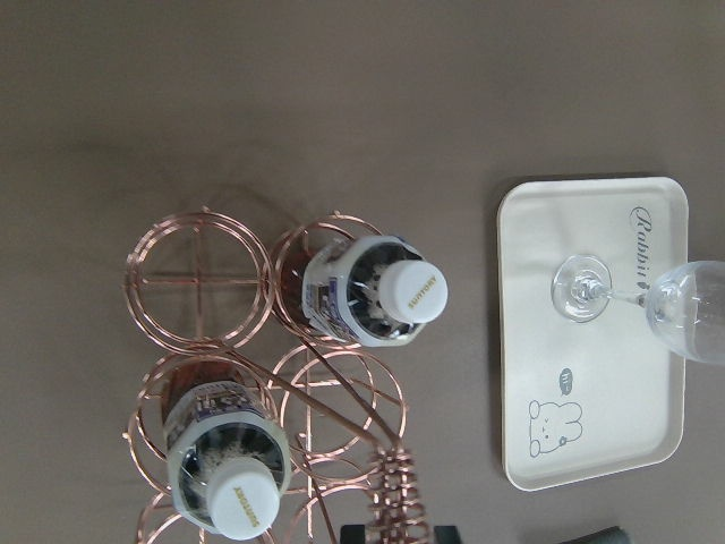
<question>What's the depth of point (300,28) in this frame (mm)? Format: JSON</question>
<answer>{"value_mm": 435}</answer>
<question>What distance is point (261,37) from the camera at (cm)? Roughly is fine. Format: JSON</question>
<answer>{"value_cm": 43}</answer>
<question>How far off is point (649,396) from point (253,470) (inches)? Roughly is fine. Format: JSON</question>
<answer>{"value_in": 19}</answer>
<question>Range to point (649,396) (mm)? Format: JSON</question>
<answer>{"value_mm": 570}</answer>
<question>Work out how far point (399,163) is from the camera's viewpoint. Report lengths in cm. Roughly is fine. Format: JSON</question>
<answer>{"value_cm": 47}</answer>
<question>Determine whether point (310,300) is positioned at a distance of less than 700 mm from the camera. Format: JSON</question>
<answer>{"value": true}</answer>
